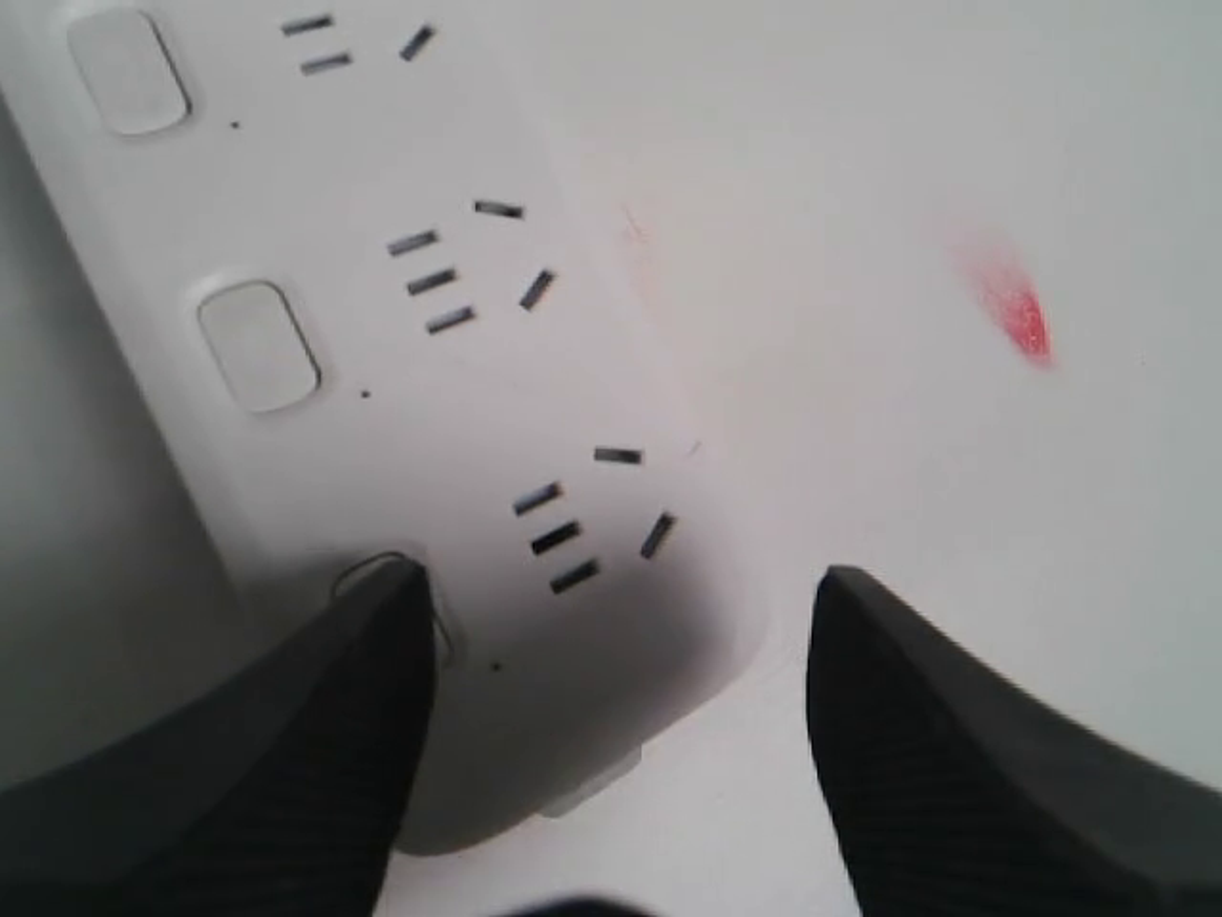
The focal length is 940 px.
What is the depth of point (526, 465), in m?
0.137
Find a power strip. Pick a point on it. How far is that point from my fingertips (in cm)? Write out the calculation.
Where the fingertips would meet: at (622, 681), depth ~ 12.0 cm
Power strip: at (384, 348), depth ~ 13.1 cm
Ahead = object depth - fingertip depth = 13.1 - 12.0 = 1.1 cm
Right of the fingertips ~ -3.3 cm
Down from the fingertips ~ -4.3 cm
Total distance = sqrt(ahead**2 + right**2 + down**2) = sqrt(1.1**2 + (-3.3)**2 + (-4.3)**2) = 5.5 cm
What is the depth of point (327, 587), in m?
0.123
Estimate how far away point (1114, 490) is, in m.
0.219
